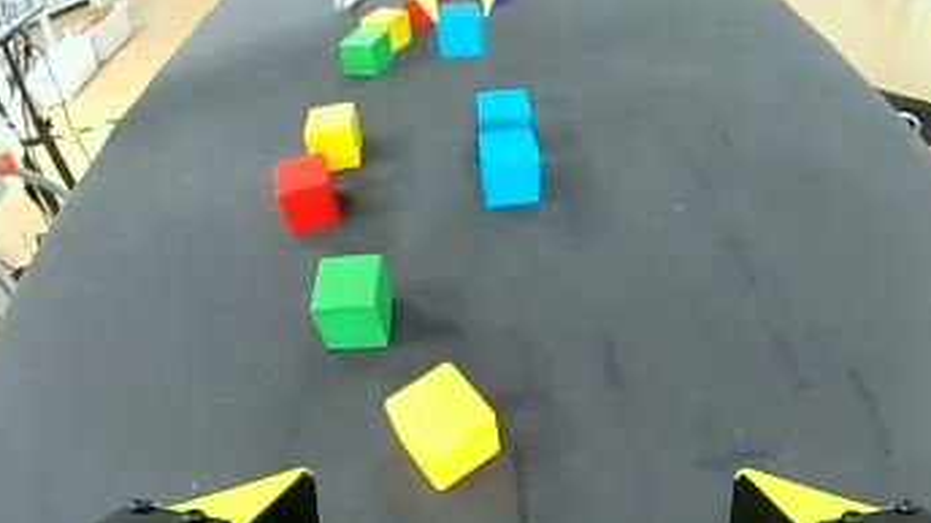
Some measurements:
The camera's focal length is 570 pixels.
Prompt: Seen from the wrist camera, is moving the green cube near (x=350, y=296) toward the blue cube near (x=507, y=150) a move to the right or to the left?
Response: right

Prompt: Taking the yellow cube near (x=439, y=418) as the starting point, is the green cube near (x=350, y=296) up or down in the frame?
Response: up

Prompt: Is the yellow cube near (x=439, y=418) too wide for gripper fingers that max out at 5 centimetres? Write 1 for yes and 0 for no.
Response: 0

